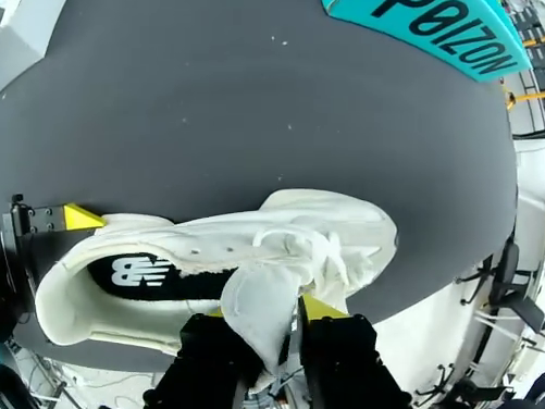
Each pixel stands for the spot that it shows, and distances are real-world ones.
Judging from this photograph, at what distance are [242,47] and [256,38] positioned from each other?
19mm

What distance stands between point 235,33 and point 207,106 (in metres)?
0.090

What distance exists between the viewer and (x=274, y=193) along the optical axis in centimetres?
20.9

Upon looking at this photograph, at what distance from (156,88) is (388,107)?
257mm

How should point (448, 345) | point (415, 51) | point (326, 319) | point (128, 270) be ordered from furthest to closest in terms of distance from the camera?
1. point (448, 345)
2. point (415, 51)
3. point (128, 270)
4. point (326, 319)

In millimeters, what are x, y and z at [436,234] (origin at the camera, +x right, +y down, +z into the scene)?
(241, 42, 275)

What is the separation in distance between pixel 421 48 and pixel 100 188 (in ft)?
1.522

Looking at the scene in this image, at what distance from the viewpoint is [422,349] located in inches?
54.56

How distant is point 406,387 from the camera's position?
4.661 feet

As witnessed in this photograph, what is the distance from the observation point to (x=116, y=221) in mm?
171

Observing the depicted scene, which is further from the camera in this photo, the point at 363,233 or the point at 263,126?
the point at 263,126

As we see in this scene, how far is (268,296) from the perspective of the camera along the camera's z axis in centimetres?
10.1

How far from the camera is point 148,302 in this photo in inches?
6.31

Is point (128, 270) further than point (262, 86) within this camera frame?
No

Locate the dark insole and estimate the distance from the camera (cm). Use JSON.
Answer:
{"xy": [148, 273], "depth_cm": 15.6}

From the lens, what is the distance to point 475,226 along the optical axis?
0.308 metres

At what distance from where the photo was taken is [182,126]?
188 millimetres

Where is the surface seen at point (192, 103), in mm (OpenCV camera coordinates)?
(-74, -92, 188)

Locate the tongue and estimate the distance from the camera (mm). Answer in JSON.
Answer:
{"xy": [256, 305], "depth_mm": 95}
